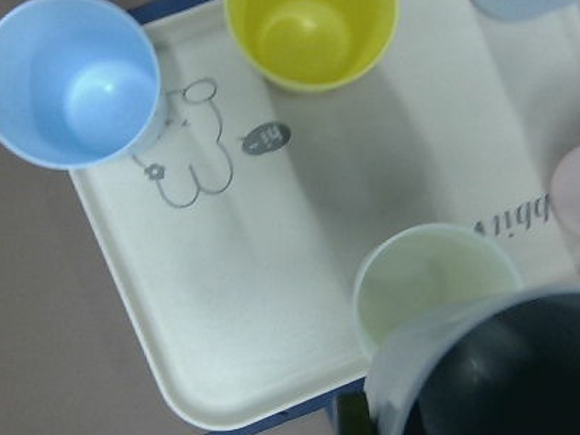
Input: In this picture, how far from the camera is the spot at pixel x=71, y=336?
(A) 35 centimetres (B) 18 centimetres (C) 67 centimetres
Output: A
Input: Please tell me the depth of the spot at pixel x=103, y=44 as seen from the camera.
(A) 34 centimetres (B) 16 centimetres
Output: A
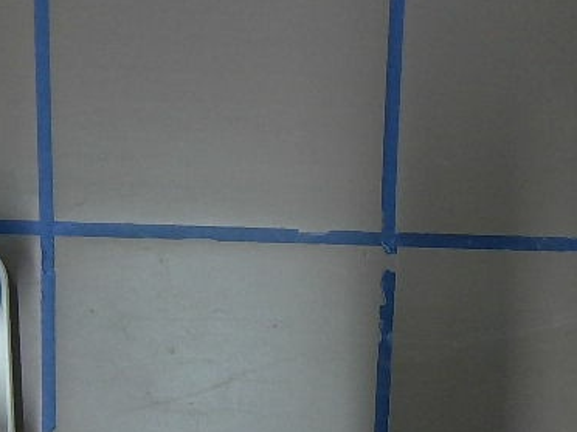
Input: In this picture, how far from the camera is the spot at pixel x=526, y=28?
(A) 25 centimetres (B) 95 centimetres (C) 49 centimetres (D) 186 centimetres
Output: C
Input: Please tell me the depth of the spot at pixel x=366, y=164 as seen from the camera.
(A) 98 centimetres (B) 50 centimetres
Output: B
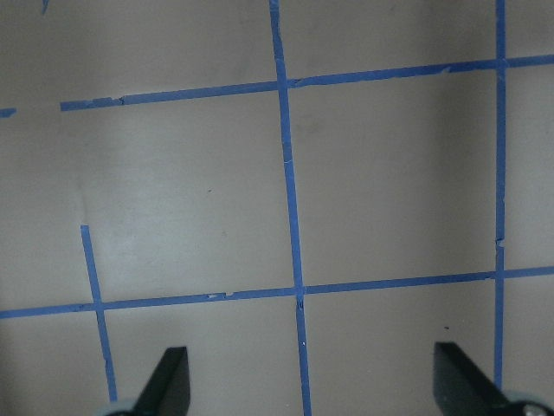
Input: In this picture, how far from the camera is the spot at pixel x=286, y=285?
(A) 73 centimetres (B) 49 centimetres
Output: B
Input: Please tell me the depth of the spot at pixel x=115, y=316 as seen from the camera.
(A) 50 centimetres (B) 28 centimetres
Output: A
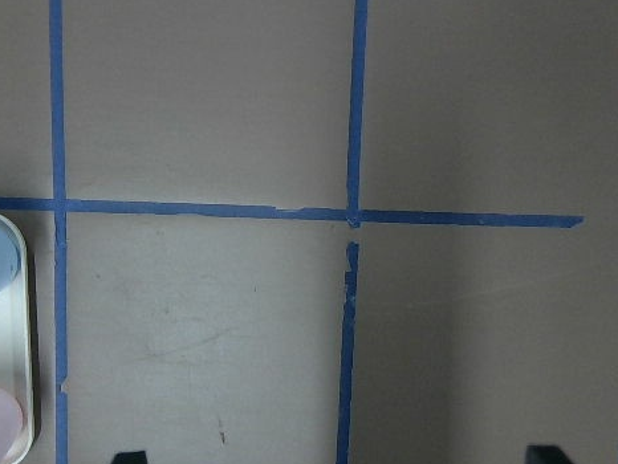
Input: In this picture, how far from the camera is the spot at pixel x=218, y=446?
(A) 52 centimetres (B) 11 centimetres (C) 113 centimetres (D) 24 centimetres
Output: A
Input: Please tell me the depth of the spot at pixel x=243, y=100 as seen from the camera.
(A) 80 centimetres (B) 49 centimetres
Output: B
